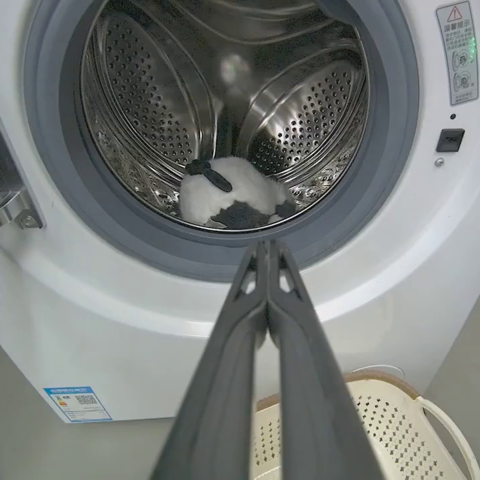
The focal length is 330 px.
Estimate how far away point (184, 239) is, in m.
0.431
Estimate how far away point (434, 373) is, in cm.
51.3
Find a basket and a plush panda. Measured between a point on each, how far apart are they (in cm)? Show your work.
Basket: at (410, 452), depth ≈ 45.6 cm
Plush panda: at (233, 199), depth ≈ 46.3 cm
Difference across the image ≈ 44.3 cm
Depth difference = 46.3 − 45.6 = 0.7 cm
Straight-line distance = √(difference across the image² + depth difference²) = √(44.3² + 0.7²) = 44.3 cm
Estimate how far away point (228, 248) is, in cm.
42.0
